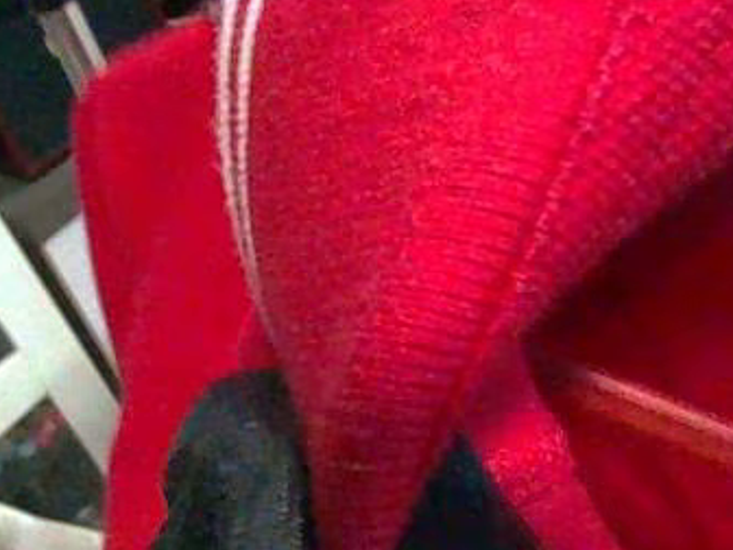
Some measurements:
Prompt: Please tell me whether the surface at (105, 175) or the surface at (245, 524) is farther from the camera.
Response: The surface at (105, 175).

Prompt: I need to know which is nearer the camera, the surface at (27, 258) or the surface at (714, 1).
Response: The surface at (714, 1).

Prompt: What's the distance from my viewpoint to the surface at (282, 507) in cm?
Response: 6.1 centimetres.

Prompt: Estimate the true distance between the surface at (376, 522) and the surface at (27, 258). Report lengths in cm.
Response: 85.0 centimetres.

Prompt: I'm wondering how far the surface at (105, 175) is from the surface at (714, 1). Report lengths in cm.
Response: 10.6 centimetres.

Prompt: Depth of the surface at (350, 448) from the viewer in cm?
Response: 6.0 centimetres.

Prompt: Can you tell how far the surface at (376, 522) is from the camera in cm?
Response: 6.1 centimetres.

